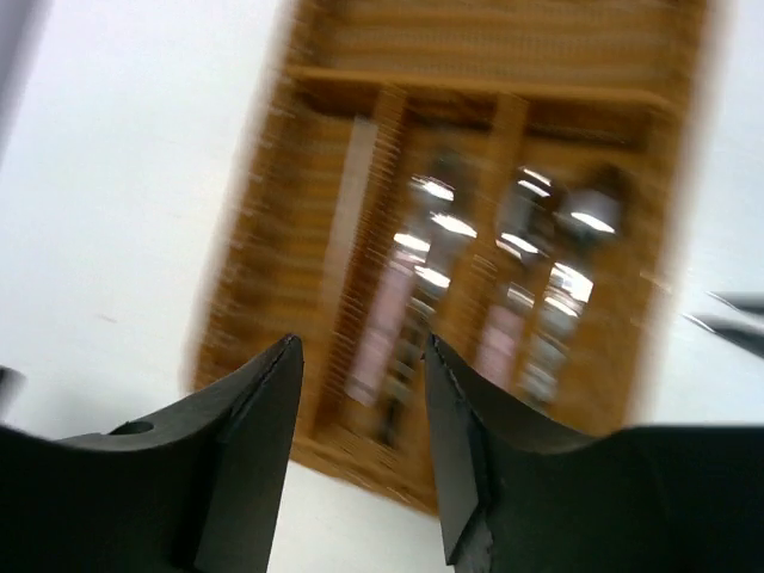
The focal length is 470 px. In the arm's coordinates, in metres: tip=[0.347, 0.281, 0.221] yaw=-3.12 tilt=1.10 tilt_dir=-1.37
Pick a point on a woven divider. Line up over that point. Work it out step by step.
Woven divider: pixel (555, 86)
Going straight down, the gripper lands at: (462, 366)
Offset right in the image ≈ 0.071 m
Offset up in the image ≈ 0.172 m
Image right, in the arm's axes = (cos(yaw), sin(yaw)) = (cos(-3.12), sin(-3.12)) = (-1.000, -0.022)
Image up, in the arm's axes = (-sin(yaw), cos(yaw)) = (0.022, -1.000)
Move = offset right · image right + offset up · image up = 0.071 · (-1.000, -0.022) + 0.172 · (0.022, -1.000) = (-0.067, -0.174) m
Goal = tip + move = (0.347, 0.281) + (-0.067, -0.174) = (0.280, 0.107) m
Distance to move = √((-0.067)² + (-0.174)²) = 0.186 m
Lined up before the move (within 0.02 m)? 0.186 ≥ 0.02, so no
